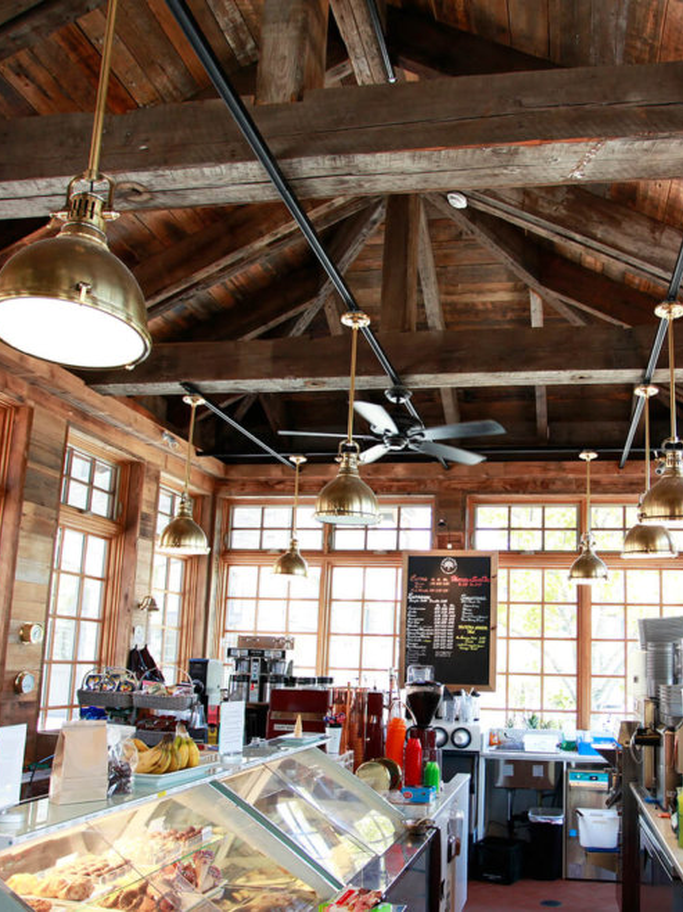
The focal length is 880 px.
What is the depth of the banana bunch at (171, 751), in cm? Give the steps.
Edges: (136, 748), (198, 748)
Physical size ≈ 20.4 cm
Apparent size = 198 - 136 = 62 px
Distance = focal length × physical size / apparent size = 880 × 20.4 / 62 = 289.5 cm
